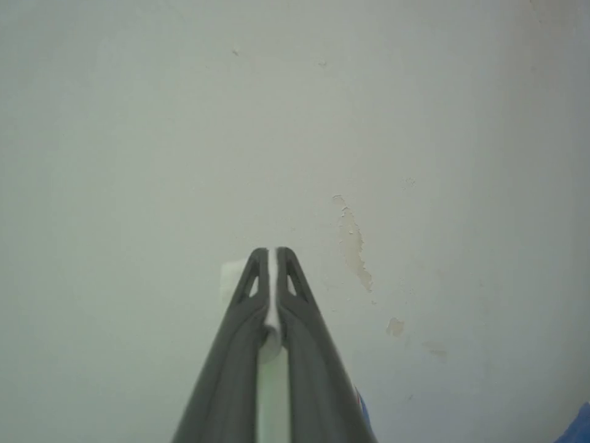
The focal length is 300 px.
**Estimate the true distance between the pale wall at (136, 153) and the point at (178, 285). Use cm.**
about 12.8 cm

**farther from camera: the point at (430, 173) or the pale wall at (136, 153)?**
the point at (430, 173)

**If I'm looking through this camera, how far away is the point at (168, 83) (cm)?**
about 27.6 cm

